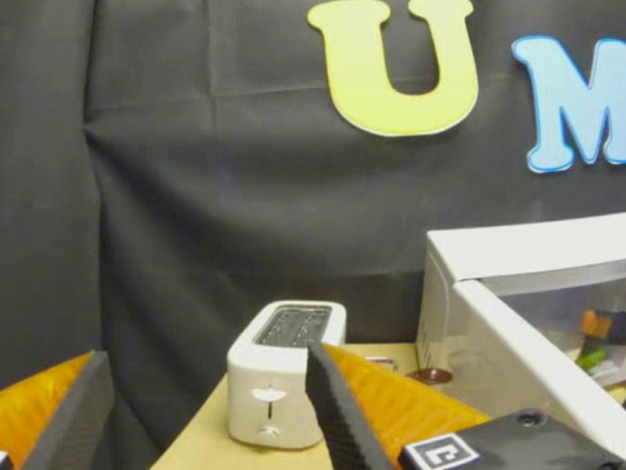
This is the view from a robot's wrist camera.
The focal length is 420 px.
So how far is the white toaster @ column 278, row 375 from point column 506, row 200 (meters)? Just about 0.603 meters.
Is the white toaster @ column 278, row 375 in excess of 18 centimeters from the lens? yes
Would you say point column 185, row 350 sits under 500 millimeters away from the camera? no
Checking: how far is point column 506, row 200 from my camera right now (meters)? It's about 0.792 meters away.
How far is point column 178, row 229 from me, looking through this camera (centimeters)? About 81.8 centimeters.
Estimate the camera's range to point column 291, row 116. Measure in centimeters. Looks like 77.7 centimeters.
